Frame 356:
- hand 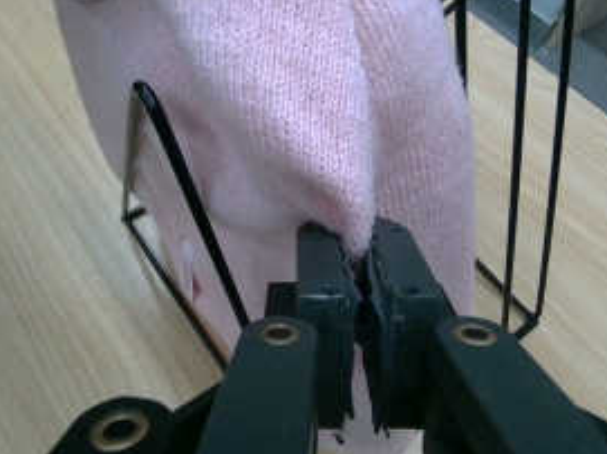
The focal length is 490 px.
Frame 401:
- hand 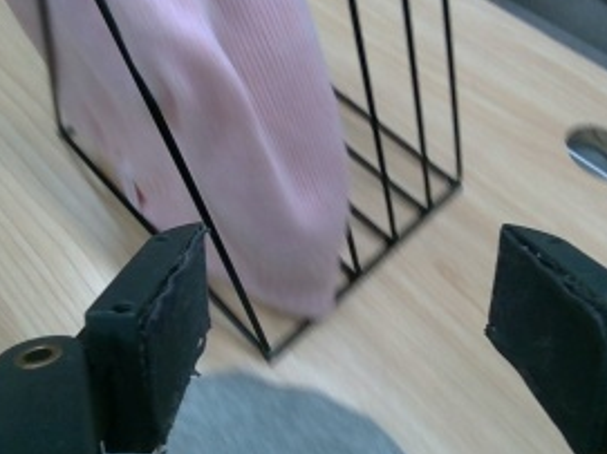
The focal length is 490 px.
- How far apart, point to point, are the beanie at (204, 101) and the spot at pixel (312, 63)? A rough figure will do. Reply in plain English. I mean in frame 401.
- They're about 4 centimetres apart.
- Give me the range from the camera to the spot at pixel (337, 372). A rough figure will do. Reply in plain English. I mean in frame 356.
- 8 centimetres.
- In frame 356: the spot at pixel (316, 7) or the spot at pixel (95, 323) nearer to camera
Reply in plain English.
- The spot at pixel (316, 7).
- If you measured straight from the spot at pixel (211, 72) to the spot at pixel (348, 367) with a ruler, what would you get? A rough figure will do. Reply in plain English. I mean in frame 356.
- About 6 centimetres apart.
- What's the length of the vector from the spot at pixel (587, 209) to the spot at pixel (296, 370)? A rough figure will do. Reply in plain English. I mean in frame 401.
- Around 21 centimetres, point to point.
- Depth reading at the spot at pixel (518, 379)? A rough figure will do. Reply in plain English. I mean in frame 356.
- Roughly 6 centimetres from the viewpoint.
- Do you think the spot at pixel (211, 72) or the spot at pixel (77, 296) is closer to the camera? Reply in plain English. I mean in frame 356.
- The spot at pixel (211, 72) is the nearer one.
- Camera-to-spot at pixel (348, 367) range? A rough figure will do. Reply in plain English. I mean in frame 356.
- 8 centimetres, roughly.
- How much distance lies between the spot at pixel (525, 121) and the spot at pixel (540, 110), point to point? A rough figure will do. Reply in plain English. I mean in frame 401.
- About 2 centimetres, straight-line.
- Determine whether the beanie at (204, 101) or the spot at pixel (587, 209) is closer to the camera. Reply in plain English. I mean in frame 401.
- The beanie at (204, 101) is the nearer one.
